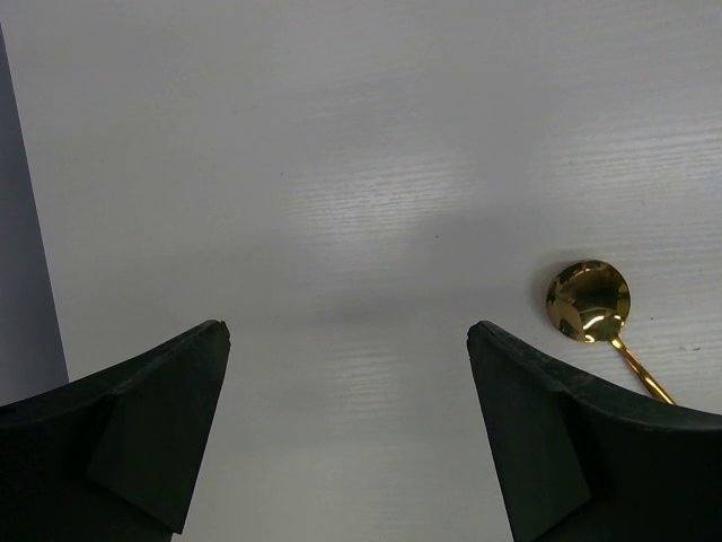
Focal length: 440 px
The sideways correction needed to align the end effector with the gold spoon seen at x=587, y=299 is 4 inches to the right.
